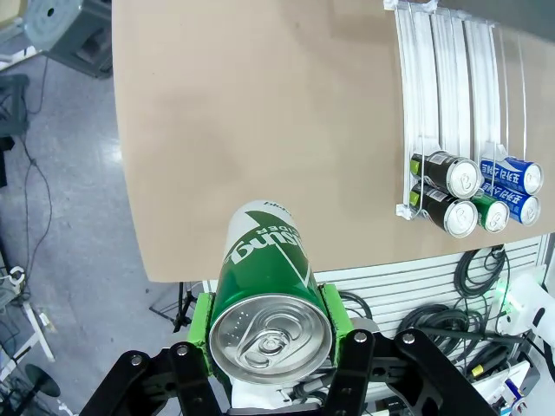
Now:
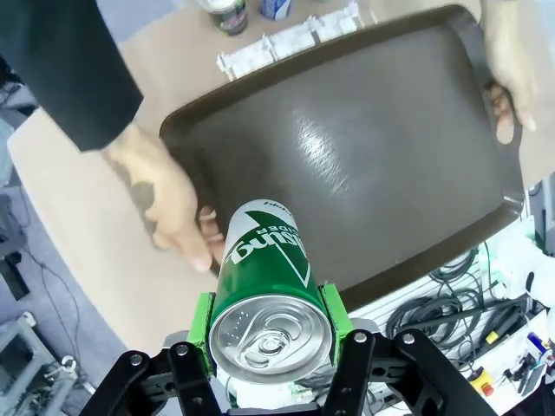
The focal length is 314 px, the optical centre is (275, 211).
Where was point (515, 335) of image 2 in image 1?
[496, 376]
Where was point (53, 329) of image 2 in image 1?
[14, 233]
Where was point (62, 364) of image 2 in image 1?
[10, 273]
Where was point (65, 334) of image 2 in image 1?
[25, 242]
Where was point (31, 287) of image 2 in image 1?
[10, 180]
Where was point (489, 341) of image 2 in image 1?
[474, 374]
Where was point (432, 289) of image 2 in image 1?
[451, 299]
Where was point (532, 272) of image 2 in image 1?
[542, 308]
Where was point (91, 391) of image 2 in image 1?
[29, 314]
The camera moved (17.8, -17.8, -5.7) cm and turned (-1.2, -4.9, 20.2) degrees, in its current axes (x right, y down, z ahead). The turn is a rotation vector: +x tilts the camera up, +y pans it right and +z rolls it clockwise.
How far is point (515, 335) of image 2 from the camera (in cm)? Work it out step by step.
Same point in image 1: (496, 376)
Lens distortion: too large to triangulate
Depth by eye ≈ 79.1 cm
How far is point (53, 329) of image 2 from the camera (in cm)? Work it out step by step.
Same point in image 1: (14, 233)
Lens distortion: too large to triangulate
Depth by eye ≈ 167.9 cm
